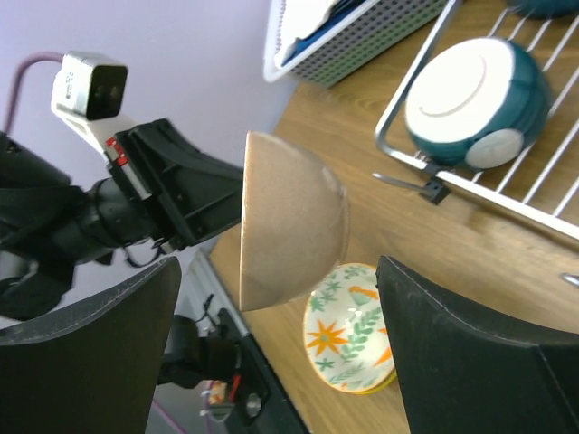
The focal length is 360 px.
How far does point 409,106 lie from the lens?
32.2 cm

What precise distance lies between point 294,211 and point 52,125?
567 mm

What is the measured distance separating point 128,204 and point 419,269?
0.288 meters

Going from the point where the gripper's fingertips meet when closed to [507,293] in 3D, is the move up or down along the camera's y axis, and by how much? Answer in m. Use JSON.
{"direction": "down", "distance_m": 0.045}

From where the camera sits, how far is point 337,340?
387mm

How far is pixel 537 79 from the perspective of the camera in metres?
0.265

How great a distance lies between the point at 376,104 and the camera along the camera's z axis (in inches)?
19.66

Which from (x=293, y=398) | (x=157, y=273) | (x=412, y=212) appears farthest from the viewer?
(x=293, y=398)

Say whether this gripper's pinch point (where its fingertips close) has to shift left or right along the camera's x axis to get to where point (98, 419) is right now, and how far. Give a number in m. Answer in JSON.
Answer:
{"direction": "left", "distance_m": 0.042}

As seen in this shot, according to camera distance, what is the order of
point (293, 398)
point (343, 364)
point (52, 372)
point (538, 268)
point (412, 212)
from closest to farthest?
point (52, 372) → point (538, 268) → point (343, 364) → point (412, 212) → point (293, 398)

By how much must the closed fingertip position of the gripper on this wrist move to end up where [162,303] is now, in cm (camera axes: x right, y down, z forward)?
(-4.1, 1.1, -2.0)

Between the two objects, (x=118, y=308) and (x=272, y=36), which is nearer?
(x=118, y=308)

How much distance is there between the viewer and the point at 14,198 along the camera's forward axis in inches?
10.00

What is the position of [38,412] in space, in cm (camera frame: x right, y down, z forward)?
(-4.9, 3.7, 6.8)

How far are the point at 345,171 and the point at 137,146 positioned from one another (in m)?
0.315

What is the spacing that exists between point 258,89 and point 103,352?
680 mm

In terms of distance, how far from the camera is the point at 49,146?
0.580 metres

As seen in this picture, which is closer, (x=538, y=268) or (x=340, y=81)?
(x=538, y=268)

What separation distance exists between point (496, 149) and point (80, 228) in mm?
340

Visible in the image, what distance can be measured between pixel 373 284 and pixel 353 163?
19.6cm

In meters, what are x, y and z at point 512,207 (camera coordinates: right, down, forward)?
(0.163, -0.008, 0.260)

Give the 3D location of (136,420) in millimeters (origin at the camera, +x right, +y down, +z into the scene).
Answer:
(-48, 62, 108)

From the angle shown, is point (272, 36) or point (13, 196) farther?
point (272, 36)

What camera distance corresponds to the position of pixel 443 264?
35.8 centimetres

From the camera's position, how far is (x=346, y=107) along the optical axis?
0.548 metres

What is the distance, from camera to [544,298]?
0.935 feet

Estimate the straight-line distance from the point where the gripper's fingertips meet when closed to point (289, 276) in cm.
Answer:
4.9
